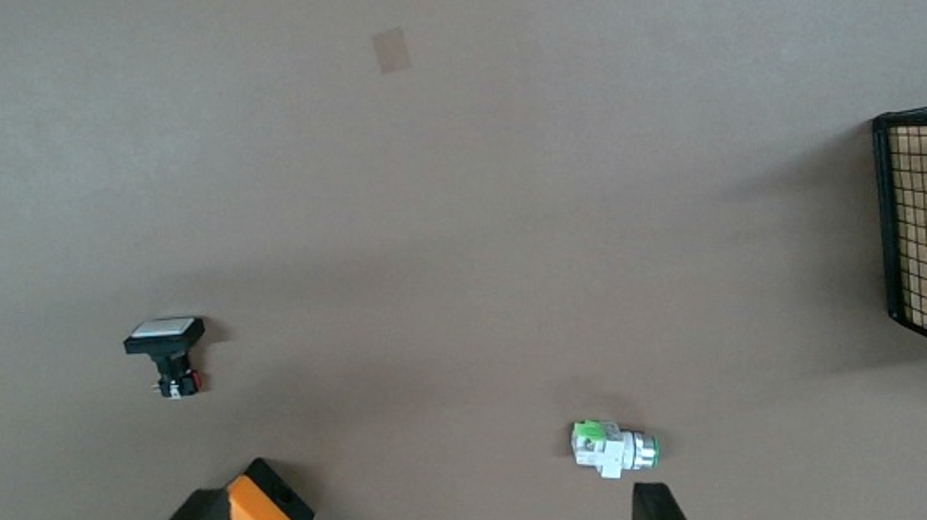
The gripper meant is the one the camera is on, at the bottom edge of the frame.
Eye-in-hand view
side offset from the jaws to the white cap at x=169, y=347 - Left 22.3 cm
lateral gap from the gripper to the white-green switch at x=614, y=447 - Right 11.1 cm
TCP advance needed to reach the white-green switch at x=614, y=447 - 33.2 cm
TCP advance needed to reach the white cap at x=169, y=347 - 34.2 cm
